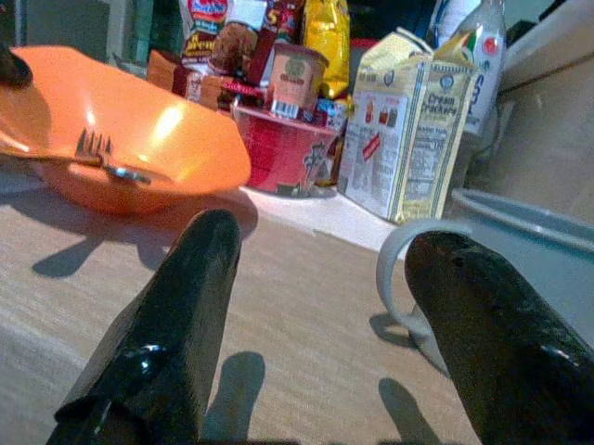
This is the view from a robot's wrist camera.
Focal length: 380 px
Q: Has the spot at (374, 219) got more than 200 millimetres of space between it and the camera?
A: yes
Q: is the spot at (3, 400) further away than 100 millimetres from cam
A: yes
Q: From the viewpoint of this shot, is the spot at (223, 300) under 60 millimetres away?
A: no
